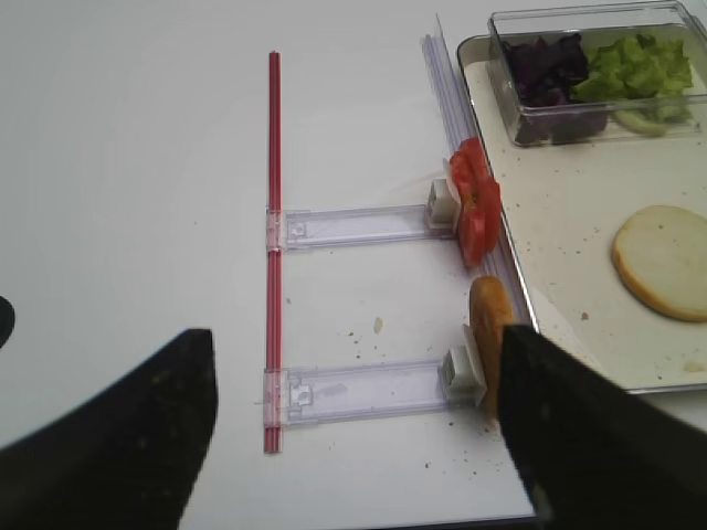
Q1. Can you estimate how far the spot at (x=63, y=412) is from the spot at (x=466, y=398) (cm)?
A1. 27.2 cm

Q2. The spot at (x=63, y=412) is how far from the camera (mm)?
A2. 369 mm

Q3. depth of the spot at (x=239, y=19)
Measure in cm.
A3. 60.4 cm

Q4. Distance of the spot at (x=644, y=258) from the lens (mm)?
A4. 411 mm

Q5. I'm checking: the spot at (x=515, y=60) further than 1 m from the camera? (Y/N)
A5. N

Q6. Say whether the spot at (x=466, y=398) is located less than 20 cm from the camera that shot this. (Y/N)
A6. N

